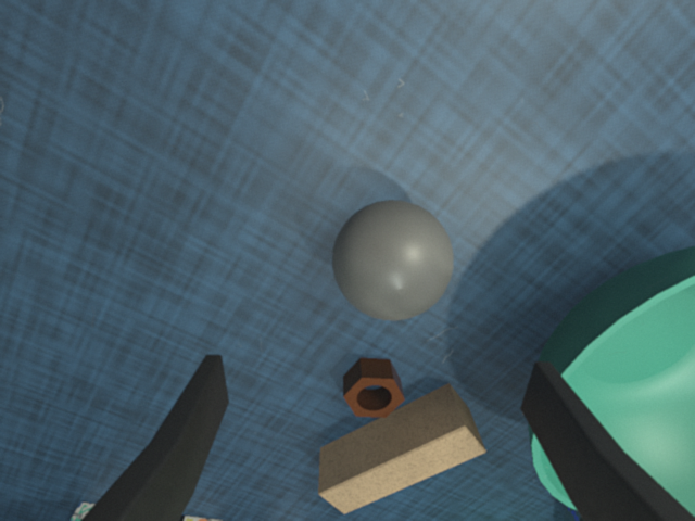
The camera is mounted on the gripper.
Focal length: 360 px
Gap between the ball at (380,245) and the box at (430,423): 6.9cm
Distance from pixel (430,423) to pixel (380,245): 11.0cm
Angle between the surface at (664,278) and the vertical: 17°
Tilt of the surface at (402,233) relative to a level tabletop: 50°
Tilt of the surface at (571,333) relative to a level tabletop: 66°
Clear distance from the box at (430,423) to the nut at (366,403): 1.2cm
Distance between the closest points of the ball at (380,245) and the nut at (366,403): 4.4cm
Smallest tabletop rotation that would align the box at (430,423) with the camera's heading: 57°
